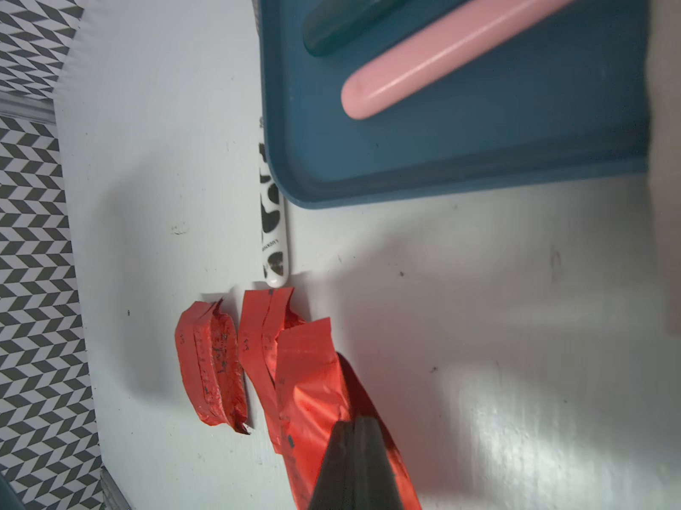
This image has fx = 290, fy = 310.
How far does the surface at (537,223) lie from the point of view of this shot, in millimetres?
Roughly 94mm from the viewpoint.

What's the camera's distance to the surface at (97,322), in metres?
About 0.471m.

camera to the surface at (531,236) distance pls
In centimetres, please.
About 9.5cm.

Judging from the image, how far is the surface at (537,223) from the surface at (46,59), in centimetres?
Looks like 70.1cm.

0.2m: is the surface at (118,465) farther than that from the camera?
yes

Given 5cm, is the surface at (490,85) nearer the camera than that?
no

